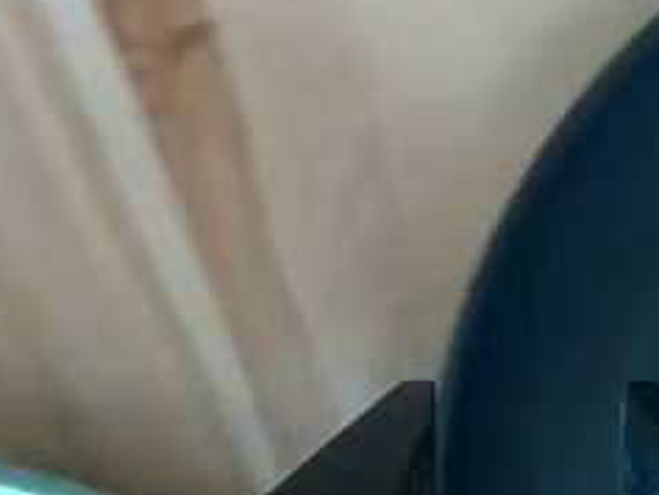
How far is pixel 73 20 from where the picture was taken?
0.151 metres

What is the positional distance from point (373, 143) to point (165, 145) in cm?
3.5

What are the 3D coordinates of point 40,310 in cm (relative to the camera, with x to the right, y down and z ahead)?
(-4.8, 1.1, 16.0)

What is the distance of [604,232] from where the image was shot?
15.5 cm

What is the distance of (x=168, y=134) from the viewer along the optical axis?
15.6 centimetres

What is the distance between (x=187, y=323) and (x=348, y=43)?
0.183 ft

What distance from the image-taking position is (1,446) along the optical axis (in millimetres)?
164

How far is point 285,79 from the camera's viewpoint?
155 millimetres

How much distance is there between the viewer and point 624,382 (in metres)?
0.162

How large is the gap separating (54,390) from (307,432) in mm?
44

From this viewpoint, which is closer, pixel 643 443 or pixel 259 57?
pixel 643 443

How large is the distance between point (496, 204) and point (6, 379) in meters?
0.090

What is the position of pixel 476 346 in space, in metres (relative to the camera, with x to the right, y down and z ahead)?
(0.026, 0.017, 0.155)

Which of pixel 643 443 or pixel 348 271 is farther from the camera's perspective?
pixel 348 271

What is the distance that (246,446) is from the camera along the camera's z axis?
167 millimetres

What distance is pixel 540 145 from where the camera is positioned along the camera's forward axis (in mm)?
160

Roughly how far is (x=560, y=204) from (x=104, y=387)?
0.085 m

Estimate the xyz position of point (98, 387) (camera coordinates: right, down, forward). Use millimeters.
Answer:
(-39, 25, 163)

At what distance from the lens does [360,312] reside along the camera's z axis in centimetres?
16.4

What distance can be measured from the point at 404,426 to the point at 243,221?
0.251ft
